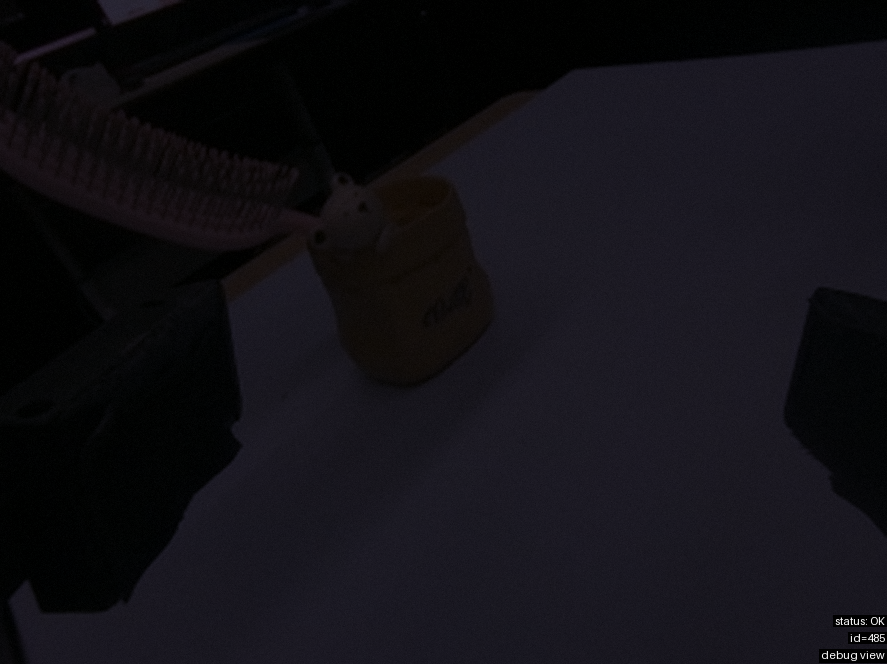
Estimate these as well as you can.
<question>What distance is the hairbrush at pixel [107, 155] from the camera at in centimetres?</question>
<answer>Around 21 centimetres.</answer>
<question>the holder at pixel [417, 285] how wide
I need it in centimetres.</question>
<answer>7 centimetres, roughly.</answer>
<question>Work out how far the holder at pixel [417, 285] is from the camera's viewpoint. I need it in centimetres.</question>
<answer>I'd say 28 centimetres.</answer>
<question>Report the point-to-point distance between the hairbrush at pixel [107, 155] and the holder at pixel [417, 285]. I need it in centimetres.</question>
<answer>roughly 13 centimetres</answer>
